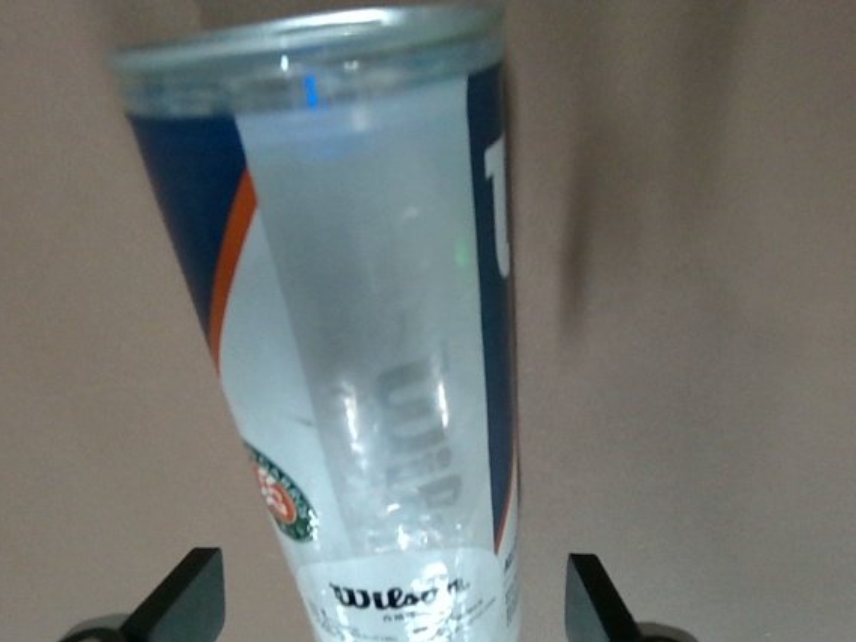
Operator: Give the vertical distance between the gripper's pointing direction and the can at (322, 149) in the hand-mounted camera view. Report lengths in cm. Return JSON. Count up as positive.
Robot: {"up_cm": 10}
